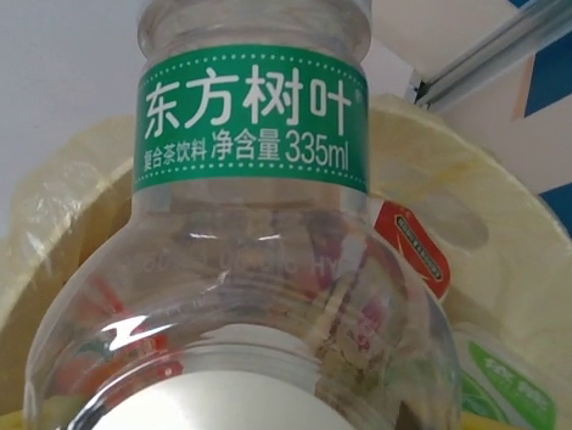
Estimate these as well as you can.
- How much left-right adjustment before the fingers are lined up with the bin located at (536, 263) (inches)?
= right: 5.3
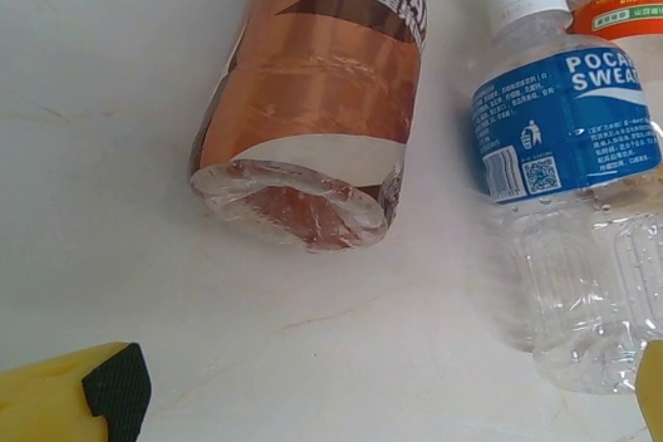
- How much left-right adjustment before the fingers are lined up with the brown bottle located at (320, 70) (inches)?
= left: 0.7
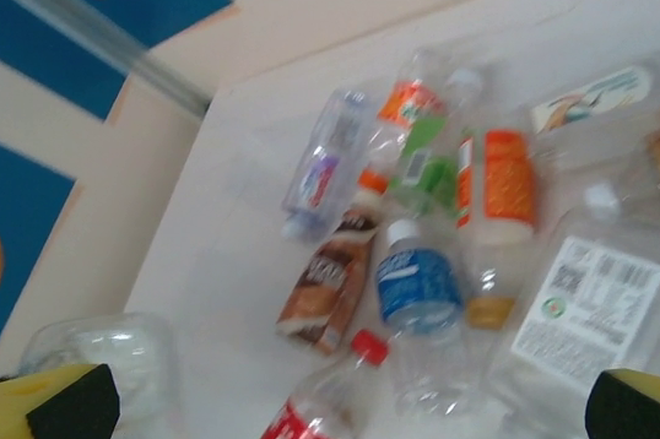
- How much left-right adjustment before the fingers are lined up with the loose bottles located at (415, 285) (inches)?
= right: 1.9
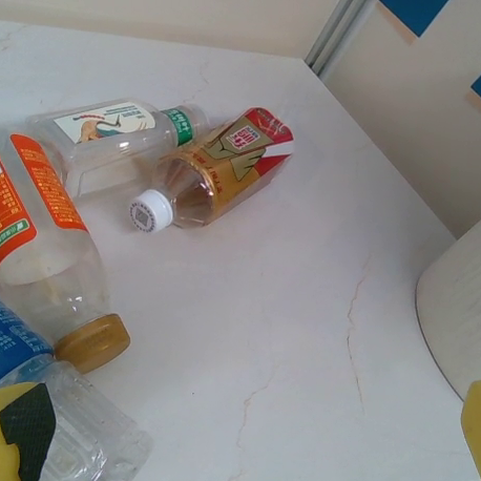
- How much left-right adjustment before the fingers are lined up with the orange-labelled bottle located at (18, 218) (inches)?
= left: 5.2
